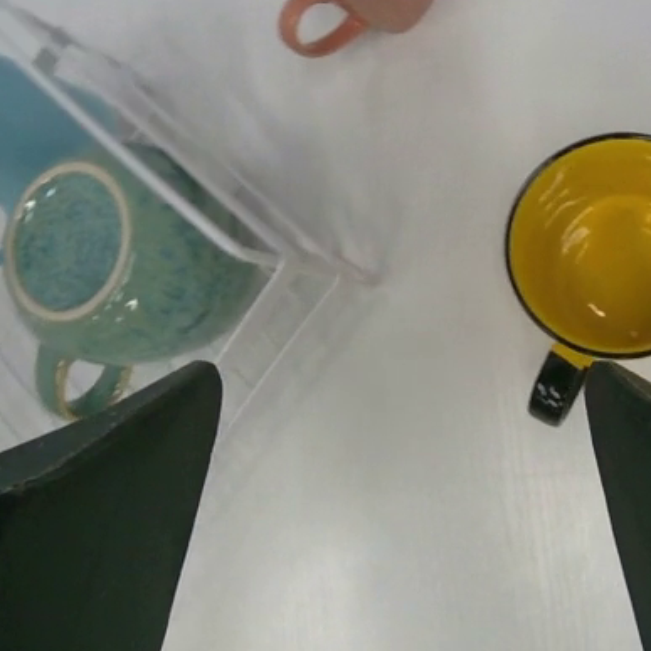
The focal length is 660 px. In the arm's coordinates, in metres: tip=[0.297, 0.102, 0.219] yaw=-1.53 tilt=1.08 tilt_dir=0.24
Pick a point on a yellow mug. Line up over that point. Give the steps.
Yellow mug: at (624, 236)
Going straight down, the gripper lands at: (545, 385)
Offset right in the picture ≈ 0.044 m
Offset up in the picture ≈ 0.072 m
Picture right, in the arm's axes = (cos(yaw), sin(yaw)) = (cos(-1.53), sin(-1.53)) = (0.041, -0.999)
Picture up, in the arm's axes = (-sin(yaw), cos(yaw)) = (0.999, 0.041)
Move = offset right × picture right + offset up × picture up = 0.044 × (0.041, -0.999) + 0.072 × (0.999, 0.041) = (0.074, -0.041) m
New position = tip + move = (0.297, 0.102) + (0.074, -0.041) = (0.371, 0.061) m
Distance to move = √(0.074² + (-0.041)²) = 0.085 m
Already lined up (within 0.02 m)? 0.085 ≥ 0.02, so no
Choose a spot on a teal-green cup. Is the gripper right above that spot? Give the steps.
Teal-green cup: at (116, 281)
Going straight down, the gripper lands at: (545, 385)
Offset right in the picture ≈ -0.154 m
Offset up in the picture ≈ 0.041 m
Picture right, in the arm's axes = (cos(yaw), sin(yaw)) = (cos(-1.53), sin(-1.53)) = (0.041, -0.999)
Picture up, in the arm's axes = (-sin(yaw), cos(yaw)) = (0.999, 0.041)
Move = offset right × picture right + offset up × picture up = -0.154 × (0.041, -0.999) + 0.041 × (0.999, 0.041) = (0.035, 0.156) m
New position = tip + move = (0.297, 0.102) + (0.035, 0.156) = (0.332, 0.258) m
Distance to move = √(0.035² + 0.156²) = 0.160 m
Lined up (within 0.02 m)? 0.160 ≥ 0.02, so no
